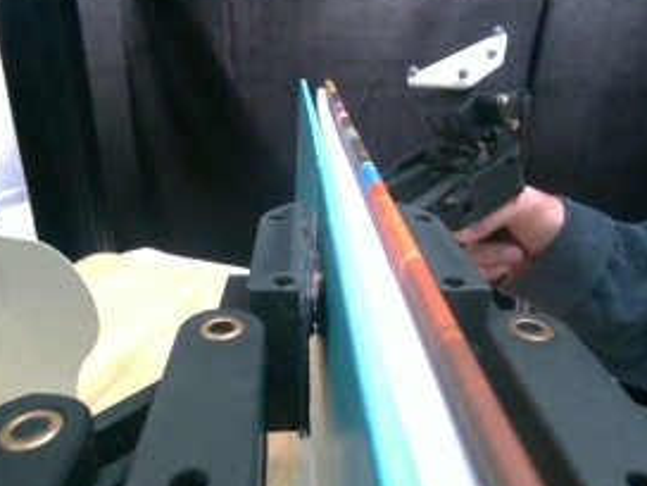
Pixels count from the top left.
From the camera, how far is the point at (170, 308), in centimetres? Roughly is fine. 55
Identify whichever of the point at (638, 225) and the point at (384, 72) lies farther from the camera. point at (384, 72)
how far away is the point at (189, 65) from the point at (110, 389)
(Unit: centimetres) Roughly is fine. 115
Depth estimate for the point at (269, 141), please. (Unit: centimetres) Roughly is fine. 138
